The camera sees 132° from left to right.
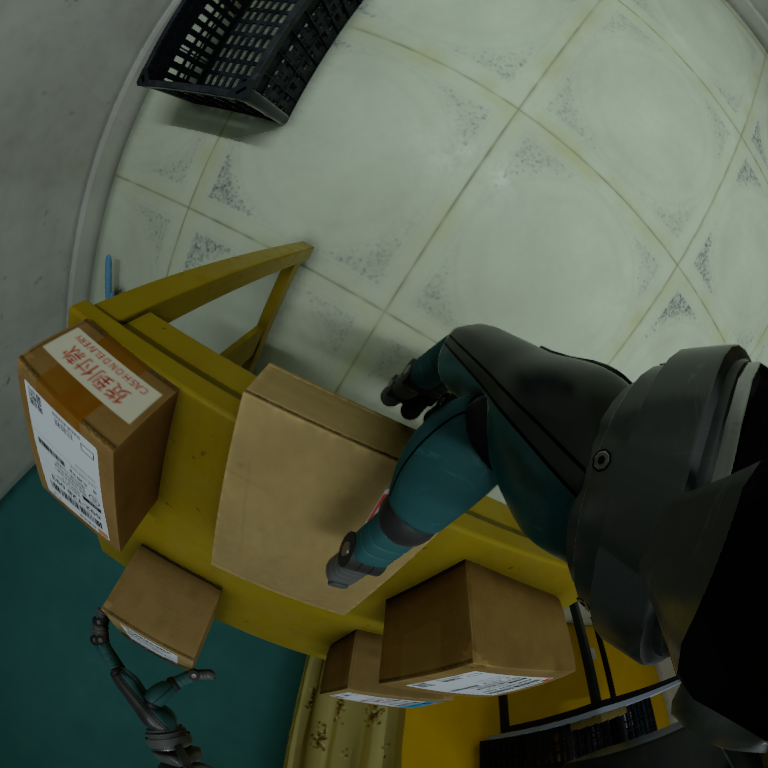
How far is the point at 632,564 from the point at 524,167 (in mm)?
814

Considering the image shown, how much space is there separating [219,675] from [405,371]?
1.206m

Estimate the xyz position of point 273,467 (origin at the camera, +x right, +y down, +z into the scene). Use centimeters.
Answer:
(-5.9, 4.4, 16.6)

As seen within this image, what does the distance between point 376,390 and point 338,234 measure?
1.353ft

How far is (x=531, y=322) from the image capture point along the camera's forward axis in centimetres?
76.5

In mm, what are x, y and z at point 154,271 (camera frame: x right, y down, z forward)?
(-666, -327, 769)

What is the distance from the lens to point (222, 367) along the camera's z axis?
0.801ft

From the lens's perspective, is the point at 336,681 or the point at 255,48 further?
the point at 255,48

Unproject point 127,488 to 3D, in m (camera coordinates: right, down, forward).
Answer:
(-0.170, 0.069, 0.167)

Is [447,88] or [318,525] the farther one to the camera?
[447,88]

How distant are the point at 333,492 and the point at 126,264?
1052 mm

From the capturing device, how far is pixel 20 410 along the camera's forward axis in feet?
2.089

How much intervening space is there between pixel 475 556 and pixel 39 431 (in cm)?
34.6

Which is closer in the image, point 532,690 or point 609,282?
point 609,282

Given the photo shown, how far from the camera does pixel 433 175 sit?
630 mm

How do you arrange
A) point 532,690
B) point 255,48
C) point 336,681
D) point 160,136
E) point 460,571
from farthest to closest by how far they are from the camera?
1. point 532,690
2. point 160,136
3. point 255,48
4. point 336,681
5. point 460,571

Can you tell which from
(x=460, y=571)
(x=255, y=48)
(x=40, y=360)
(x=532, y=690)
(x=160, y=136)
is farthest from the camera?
(x=532, y=690)

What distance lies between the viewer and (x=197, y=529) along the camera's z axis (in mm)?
267

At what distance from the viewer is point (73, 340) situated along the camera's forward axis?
0.152 meters

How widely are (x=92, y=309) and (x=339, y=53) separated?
0.779m

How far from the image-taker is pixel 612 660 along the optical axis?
1407mm

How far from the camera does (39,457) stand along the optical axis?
0.152 m

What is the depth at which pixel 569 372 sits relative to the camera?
0.219 feet
